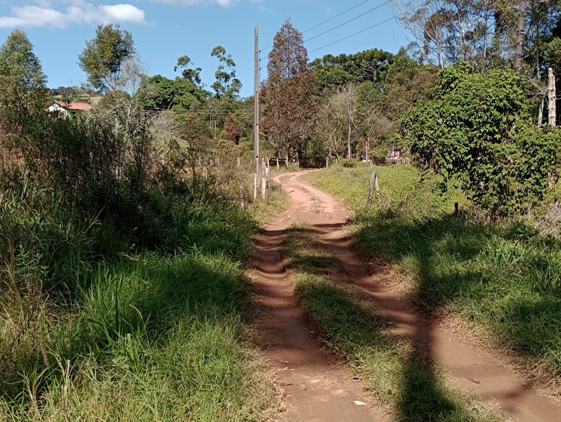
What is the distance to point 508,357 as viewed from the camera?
4566mm

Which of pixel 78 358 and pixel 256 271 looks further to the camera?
pixel 256 271

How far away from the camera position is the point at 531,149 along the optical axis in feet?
25.5

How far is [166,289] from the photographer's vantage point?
513cm

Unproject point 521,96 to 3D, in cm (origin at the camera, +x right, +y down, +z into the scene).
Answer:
(419, -200, 803)

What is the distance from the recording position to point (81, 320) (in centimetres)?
399

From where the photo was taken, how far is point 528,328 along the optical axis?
15.5ft

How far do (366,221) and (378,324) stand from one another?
5.81 meters

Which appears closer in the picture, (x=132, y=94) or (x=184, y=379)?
(x=184, y=379)

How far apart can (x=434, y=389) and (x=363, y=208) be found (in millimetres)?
8952

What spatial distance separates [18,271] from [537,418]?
4.22 meters

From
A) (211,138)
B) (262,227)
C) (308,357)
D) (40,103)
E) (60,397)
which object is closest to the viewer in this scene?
(60,397)

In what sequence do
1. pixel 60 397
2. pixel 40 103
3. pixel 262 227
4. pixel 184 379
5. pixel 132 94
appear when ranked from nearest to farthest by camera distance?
1. pixel 60 397
2. pixel 184 379
3. pixel 40 103
4. pixel 262 227
5. pixel 132 94

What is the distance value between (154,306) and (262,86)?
38.7 meters

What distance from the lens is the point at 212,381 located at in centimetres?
357

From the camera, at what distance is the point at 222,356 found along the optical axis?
389 centimetres

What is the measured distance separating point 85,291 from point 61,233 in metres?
0.94

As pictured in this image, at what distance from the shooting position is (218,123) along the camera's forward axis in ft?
203

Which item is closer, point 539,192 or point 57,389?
point 57,389

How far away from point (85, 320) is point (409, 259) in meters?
4.87

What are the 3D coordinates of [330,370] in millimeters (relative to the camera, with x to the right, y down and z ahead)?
(452, 1447, 4263)

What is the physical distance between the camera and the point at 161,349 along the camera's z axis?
3.82 metres

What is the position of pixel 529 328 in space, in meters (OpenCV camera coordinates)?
(2.50, 1.18, 4.71)
